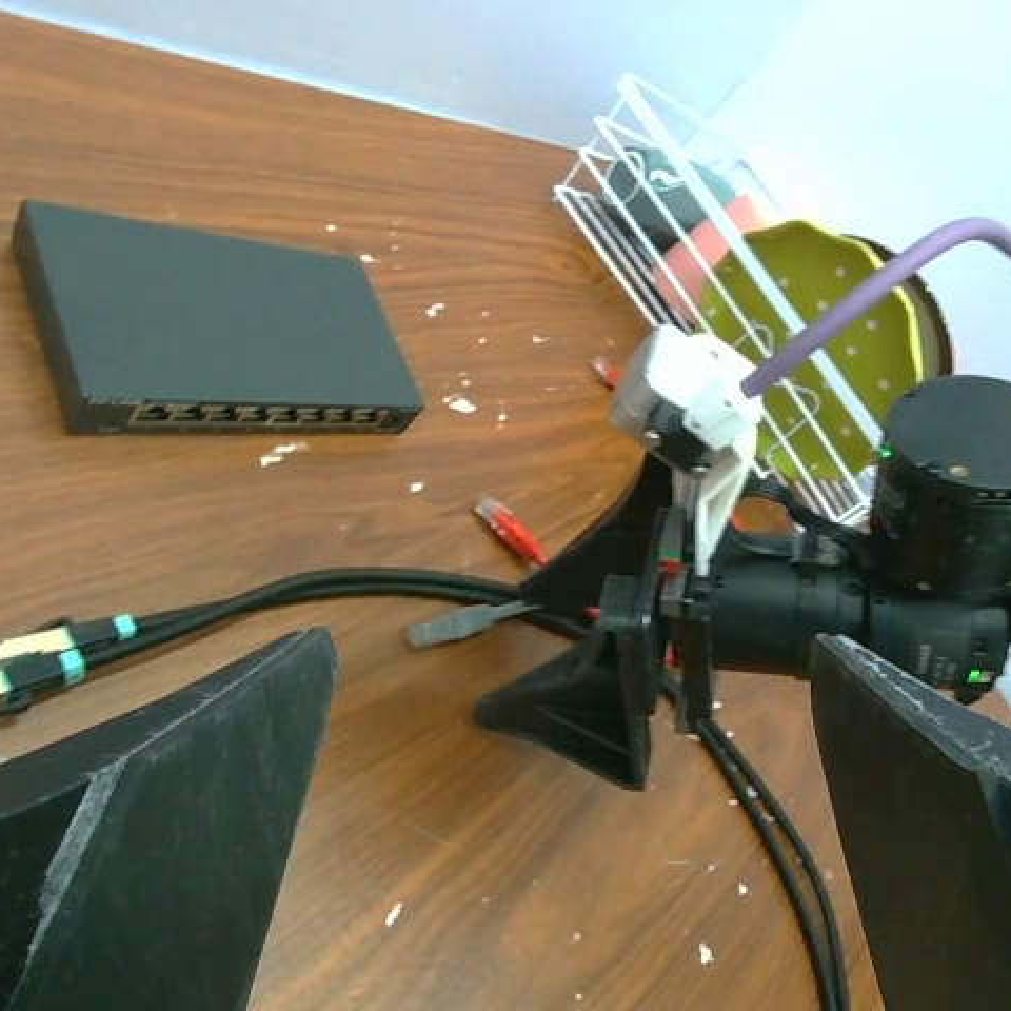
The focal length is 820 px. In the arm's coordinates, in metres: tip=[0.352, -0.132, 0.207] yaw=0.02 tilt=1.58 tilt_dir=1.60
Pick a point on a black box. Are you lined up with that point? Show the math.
Black box: pixel (171, 327)
Going straight down, the gripper lands at: (209, 918)
Offset right in the picture: about -0.094 m
Offset up in the picture: about 0.211 m
Picture right, in the arm's axes = (cos(yaw), sin(yaw)) = (cos(0.02), sin(0.02)) = (1.000, 0.020)
Picture up, in the arm's axes = (-sin(yaw), cos(yaw)) = (-0.020, 1.000)
Move = offset right * picture right + offset up * picture up = -0.094 * (1.000, 0.020) + 0.211 * (-0.020, 1.000) = (-0.098, 0.209) m
Target = tip + move = (0.352, -0.132) + (-0.098, 0.209) = (0.254, 0.077) m
Distance to move = sqrt((-0.098)^2 + 0.209^2) = 0.231 m
Lined up (within 0.02 m)? 0.231 >= 0.02, so no
